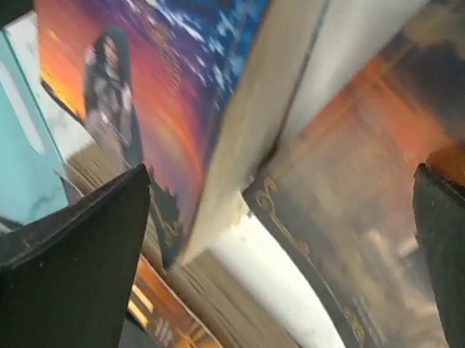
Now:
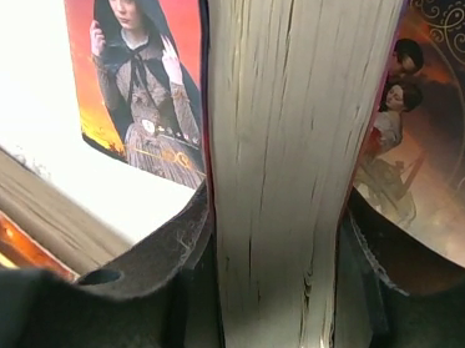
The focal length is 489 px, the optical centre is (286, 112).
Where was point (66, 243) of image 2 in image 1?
[191, 287]
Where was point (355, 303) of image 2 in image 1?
on the gripper
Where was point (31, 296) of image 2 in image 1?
on the gripper
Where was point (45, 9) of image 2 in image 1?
hidden
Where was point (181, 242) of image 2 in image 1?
on the gripper
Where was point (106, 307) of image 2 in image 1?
on the gripper
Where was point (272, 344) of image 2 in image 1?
out of view
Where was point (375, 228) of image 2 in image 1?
on the gripper
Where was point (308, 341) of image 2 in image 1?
out of view
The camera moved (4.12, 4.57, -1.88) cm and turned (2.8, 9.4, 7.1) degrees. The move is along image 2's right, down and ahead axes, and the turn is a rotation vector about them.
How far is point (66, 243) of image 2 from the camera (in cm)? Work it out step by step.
Same point in image 1: (191, 287)
Lens distortion: small
Corrected for the turn = (191, 287) rotated by (-2.8, -9.4, -7.1) degrees = (127, 339)
Shift in y = 339 - 243 = 96 px
Pixels from centre = 339 - 112 = 227 px
Depth = (focal length × move down - pixels from centre × move ahead) / shift = (489 × 4.57 - 227 × (-1.88)) / 96 = (2234.73 - (-426.76)) / 96 = 2661.49 / 96 = 27.7 cm
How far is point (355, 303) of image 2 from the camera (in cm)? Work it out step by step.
Same point in image 1: it moves with the camera, so can't triangulate
Depth by eye ≈ 8.4 cm
